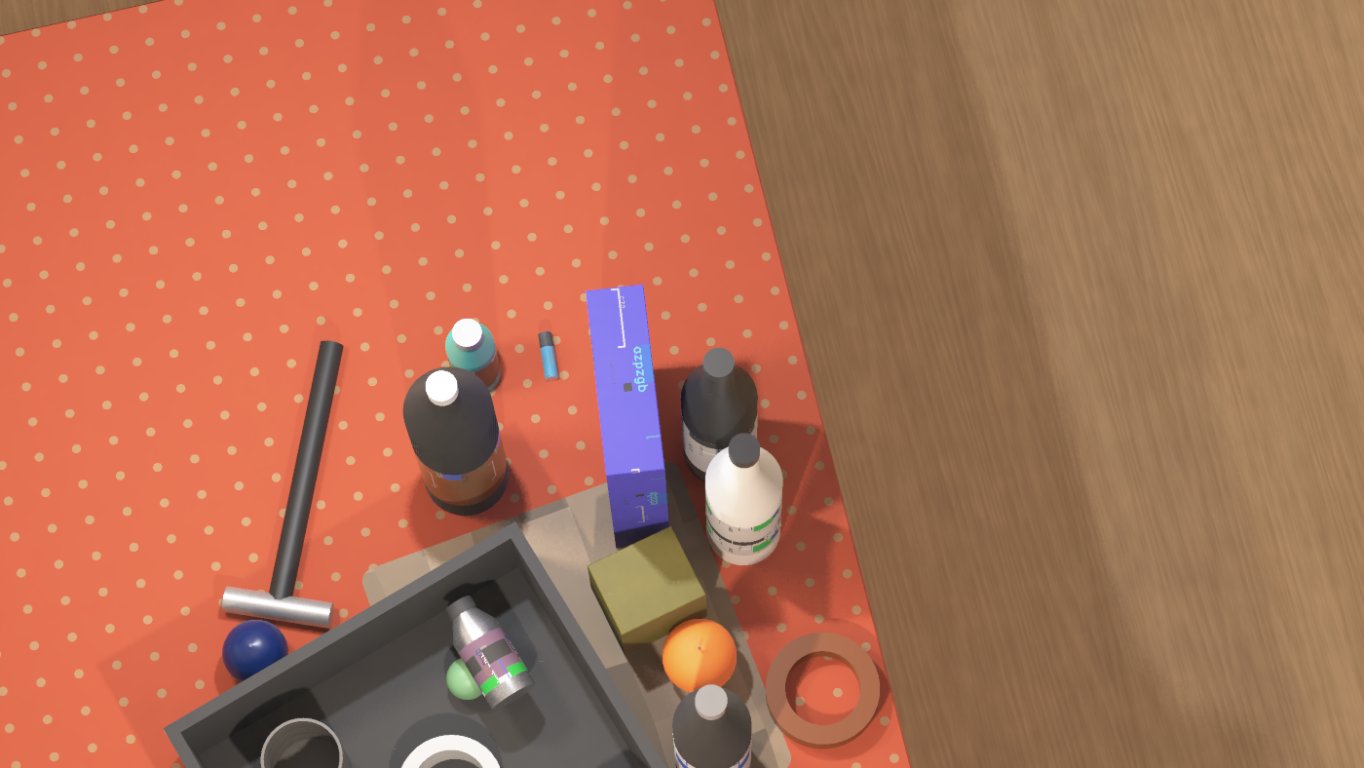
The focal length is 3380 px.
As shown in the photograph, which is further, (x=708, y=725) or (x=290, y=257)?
(x=290, y=257)

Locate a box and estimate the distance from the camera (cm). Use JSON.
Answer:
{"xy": [647, 590], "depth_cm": 336.8}

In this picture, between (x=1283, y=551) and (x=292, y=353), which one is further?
(x=1283, y=551)

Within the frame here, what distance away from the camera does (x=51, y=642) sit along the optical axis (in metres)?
3.46

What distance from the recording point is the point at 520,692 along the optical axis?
3.37m

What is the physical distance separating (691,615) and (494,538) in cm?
22.0

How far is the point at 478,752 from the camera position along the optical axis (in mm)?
3364

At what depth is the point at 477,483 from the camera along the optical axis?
3391 millimetres

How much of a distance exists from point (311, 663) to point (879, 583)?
3.833ft

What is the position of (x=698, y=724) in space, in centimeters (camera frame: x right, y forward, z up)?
(1.5, 318.1, -32.0)

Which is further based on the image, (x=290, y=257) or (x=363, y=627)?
(x=290, y=257)

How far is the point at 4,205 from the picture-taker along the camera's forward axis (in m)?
3.60

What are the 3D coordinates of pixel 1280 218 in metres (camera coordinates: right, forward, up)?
(0.793, 4.479, 0.219)

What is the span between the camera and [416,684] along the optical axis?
3435mm

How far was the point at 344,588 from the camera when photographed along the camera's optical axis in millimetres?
3469

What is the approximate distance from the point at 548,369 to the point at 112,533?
1.575 ft

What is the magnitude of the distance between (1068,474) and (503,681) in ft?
4.08

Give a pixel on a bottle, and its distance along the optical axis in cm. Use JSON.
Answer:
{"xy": [715, 408], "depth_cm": 328.9}

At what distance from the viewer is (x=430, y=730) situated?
3421 millimetres
